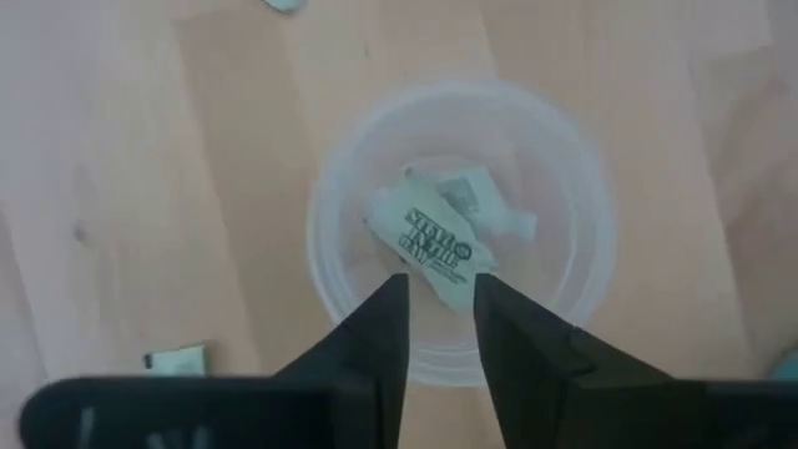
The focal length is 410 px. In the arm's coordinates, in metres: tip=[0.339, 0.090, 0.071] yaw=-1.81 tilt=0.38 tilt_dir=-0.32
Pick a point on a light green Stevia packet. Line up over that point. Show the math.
Light green Stevia packet: pixel (414, 220)
Where the gripper would land: (416, 268)
Gap right in the picture ~ -0.001 m
Gap up in the picture ~ 0.021 m
Picture right, in the arm's axes = (cos(yaw), sin(yaw)) = (cos(-1.81), sin(-1.81)) = (-0.237, -0.972)
Picture up, in the arm's axes = (-sin(yaw), cos(yaw)) = (0.972, -0.237)
Move = gap right * picture right + gap up * picture up = -0.001 * (-0.237, -0.972) + 0.021 * (0.972, -0.237) = (0.021, -0.004) m
New position = tip + move = (0.339, 0.090) + (0.021, -0.004) = (0.360, 0.086) m
Length of the move = sqrt(0.021**2 + (-0.004)**2) = 0.021 m
Lined up before moving (within 0.02 m)? 0.021 >= 0.02, so no
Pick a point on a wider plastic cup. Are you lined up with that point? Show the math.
Wider plastic cup: pixel (450, 137)
Where the gripper would land: (416, 268)
Gap right in the picture ~ 0.017 m
Gap up in the picture ~ 0.060 m
Picture right, in the arm's axes = (cos(yaw), sin(yaw)) = (cos(-1.81), sin(-1.81)) = (-0.237, -0.972)
Picture up, in the arm's axes = (-sin(yaw), cos(yaw)) = (0.972, -0.237)
Move = gap right * picture right + gap up * picture up = 0.017 * (-0.237, -0.972) + 0.060 * (0.972, -0.237) = (0.054, -0.031) m
New position = tip + move = (0.339, 0.090) + (0.054, -0.031) = (0.393, 0.059) m
Length of the move = sqrt(0.054**2 + (-0.031)**2) = 0.062 m
Lined up (within 0.02 m)? 0.062 >= 0.02, so no
